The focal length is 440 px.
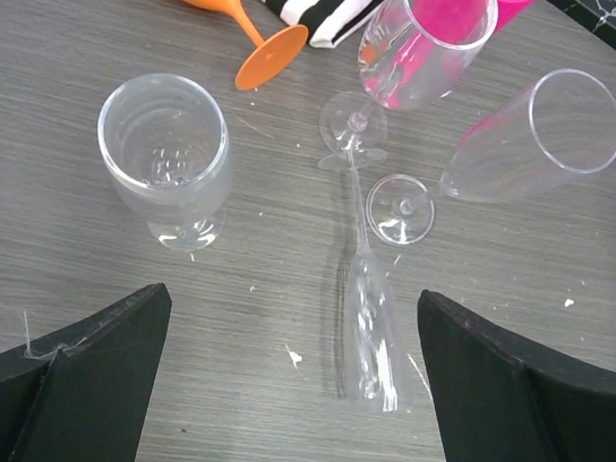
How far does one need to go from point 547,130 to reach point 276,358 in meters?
0.259

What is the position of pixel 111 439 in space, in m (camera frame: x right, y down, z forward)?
(-0.047, 0.050, 0.102)

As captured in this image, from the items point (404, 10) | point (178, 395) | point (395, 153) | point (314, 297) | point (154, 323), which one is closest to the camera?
point (154, 323)

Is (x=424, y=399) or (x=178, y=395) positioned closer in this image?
(x=178, y=395)

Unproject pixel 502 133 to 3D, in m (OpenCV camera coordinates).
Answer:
(0.100, -0.050, 0.231)

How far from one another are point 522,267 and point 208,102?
1.158 ft

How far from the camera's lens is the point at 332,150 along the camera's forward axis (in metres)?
0.413

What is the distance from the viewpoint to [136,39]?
393 mm

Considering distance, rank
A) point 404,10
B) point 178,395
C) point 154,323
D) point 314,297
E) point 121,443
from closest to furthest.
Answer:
point 121,443, point 154,323, point 404,10, point 178,395, point 314,297

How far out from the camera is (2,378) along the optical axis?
6.9 cm

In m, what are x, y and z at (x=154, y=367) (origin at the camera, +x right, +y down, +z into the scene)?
(-0.047, 0.042, 0.134)

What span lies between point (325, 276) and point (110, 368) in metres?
0.298

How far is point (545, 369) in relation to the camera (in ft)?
0.264

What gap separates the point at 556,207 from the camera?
454 millimetres

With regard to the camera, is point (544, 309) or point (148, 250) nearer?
point (148, 250)

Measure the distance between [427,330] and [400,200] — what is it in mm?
290

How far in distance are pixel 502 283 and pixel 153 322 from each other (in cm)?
37.7

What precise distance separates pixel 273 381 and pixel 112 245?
175 mm

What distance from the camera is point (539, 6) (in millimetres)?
492

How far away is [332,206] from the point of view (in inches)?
15.93

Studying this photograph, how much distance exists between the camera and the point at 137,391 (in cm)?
11.8

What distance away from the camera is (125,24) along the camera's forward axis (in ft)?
1.289

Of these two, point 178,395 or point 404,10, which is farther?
point 178,395
